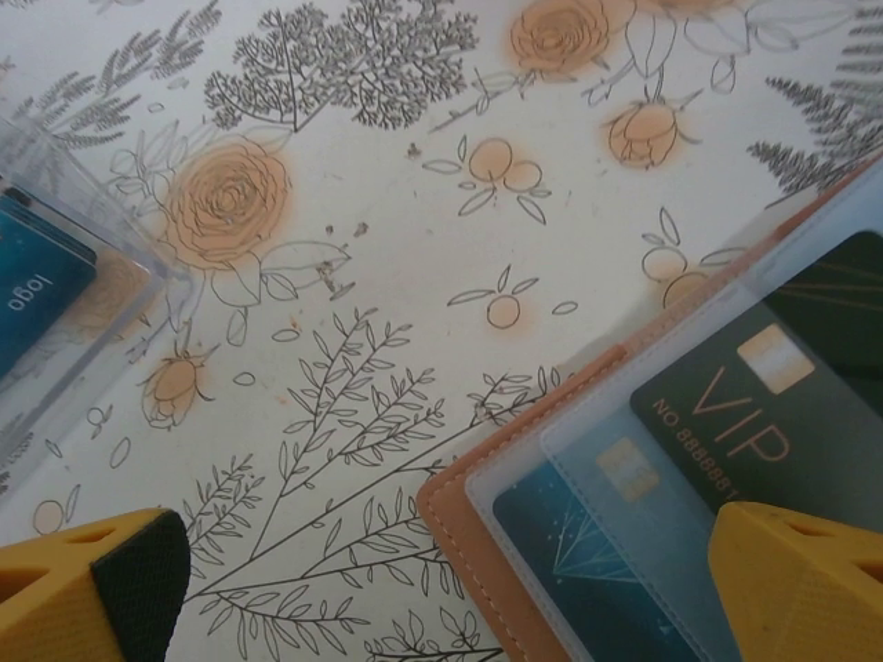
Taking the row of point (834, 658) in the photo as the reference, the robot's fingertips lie above it.
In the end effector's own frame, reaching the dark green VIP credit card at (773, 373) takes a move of 2.5 inches right, 0.8 inches up and 0.8 inches forward.
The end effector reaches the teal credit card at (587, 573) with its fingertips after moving 1.1 inches right, 0.7 inches down and 0.3 inches forward.
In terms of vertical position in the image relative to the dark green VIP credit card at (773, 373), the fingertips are further down.
